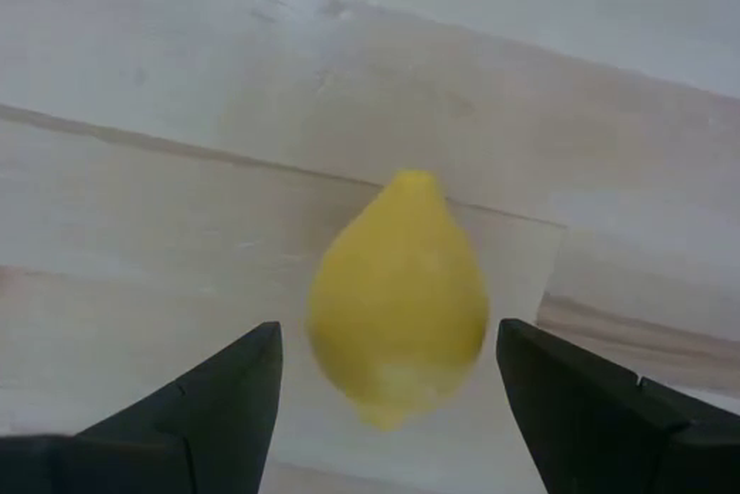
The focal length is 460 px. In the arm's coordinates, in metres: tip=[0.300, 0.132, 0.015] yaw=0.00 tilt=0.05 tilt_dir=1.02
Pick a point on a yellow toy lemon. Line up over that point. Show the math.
Yellow toy lemon: pixel (399, 300)
Where the gripper would land: (392, 337)
Error right in the picture: about 0.000 m
Error up in the picture: about 0.014 m
Picture right, in the arm's axes = (cos(yaw), sin(yaw)) = (cos(0.00), sin(0.00)) = (1.000, 0.000)
Picture up, in the arm's axes = (-sin(yaw), cos(yaw)) = (0.000, 1.000)
Move = error right * picture right + error up * picture up = 0.000 * (1.000, 0.000) + 0.014 * (0.000, 1.000) = (0.000, 0.014) m
Goal = tip + move = (0.300, 0.132) + (0.000, 0.014) = (0.300, 0.146) m
Length of the move = sqrt(0.000^2 + 0.014^2) = 0.014 m
Lined up already (within 0.02 m)? 0.014 < 0.02, so yes
